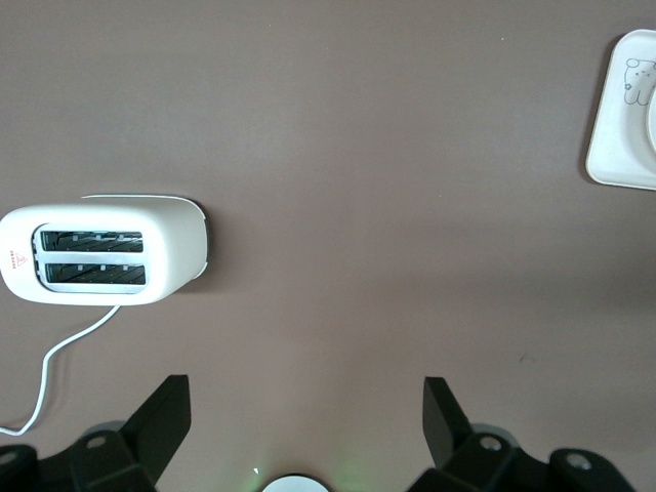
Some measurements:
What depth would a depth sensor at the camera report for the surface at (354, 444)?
I'd say 72.2 cm.
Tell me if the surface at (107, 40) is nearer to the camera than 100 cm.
yes
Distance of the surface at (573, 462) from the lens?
Estimated at 9.6 cm.
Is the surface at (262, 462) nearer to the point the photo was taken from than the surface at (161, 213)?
no
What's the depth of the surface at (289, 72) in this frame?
About 59.7 cm from the camera.
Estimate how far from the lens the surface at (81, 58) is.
That's 59.8 cm.
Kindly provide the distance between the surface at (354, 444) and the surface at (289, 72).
That's roughly 64.4 cm.
